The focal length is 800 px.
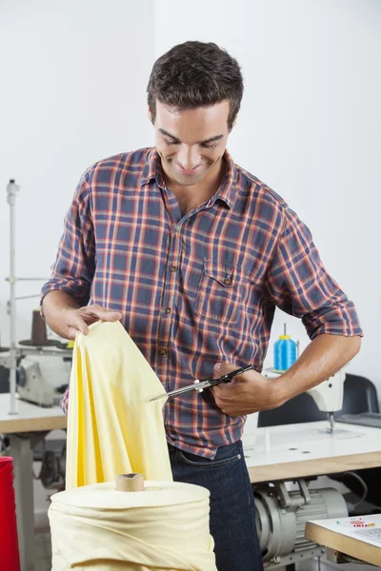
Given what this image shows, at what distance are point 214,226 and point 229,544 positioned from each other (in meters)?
0.70

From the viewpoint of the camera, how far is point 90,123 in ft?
16.0

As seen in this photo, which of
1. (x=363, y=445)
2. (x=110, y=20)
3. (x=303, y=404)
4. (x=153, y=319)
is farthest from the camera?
(x=110, y=20)

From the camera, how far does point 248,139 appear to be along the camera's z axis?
4.55 metres

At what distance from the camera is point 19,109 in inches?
186

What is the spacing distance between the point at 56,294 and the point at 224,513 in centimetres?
61

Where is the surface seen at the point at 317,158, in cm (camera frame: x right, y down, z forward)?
(68, -68, 429)

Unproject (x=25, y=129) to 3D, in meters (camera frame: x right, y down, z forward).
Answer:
(-0.97, -0.92, 4.72)

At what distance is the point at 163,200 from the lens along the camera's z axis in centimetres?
175

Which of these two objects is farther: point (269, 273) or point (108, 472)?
point (269, 273)

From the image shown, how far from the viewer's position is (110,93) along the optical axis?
4.95 meters

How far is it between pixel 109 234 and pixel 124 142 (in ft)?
10.9

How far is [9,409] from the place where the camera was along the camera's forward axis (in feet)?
11.1

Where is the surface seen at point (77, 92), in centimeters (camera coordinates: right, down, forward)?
(-68, -117, 485)

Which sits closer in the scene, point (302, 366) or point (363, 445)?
point (302, 366)

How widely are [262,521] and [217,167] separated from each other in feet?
4.76

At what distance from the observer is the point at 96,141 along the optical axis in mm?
4883

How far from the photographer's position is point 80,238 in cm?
178

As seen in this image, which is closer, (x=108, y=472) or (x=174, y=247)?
(x=108, y=472)

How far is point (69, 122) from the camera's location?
4824 mm

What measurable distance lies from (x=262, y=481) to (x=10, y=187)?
157 centimetres

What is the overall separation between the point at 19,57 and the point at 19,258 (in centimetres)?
118

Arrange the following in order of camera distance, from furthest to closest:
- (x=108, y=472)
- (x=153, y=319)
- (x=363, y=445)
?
1. (x=363, y=445)
2. (x=153, y=319)
3. (x=108, y=472)
